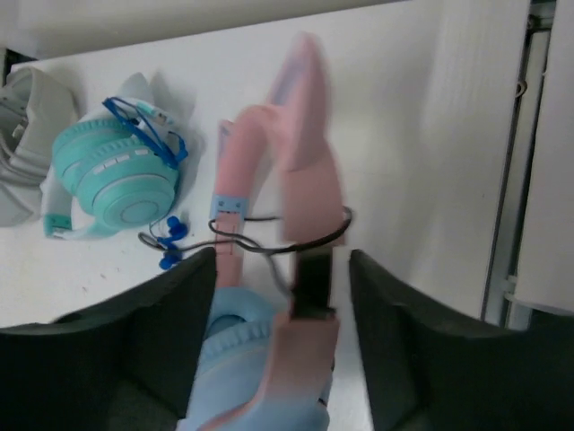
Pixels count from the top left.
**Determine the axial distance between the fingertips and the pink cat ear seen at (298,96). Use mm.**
28 mm

